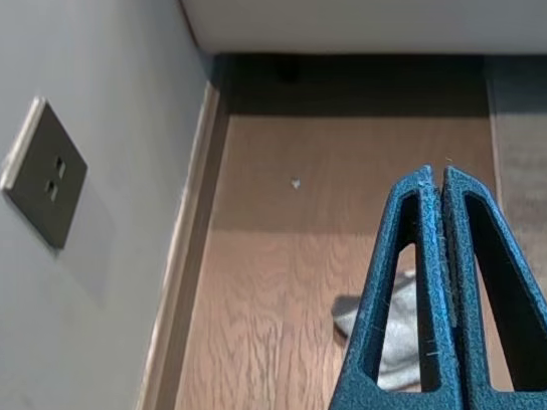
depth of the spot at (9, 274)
49.2 centimetres
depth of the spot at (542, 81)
97.3 centimetres
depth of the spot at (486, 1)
76.9 centimetres
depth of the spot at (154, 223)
76.4 centimetres
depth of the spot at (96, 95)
62.2 centimetres
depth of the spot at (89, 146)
60.8 centimetres
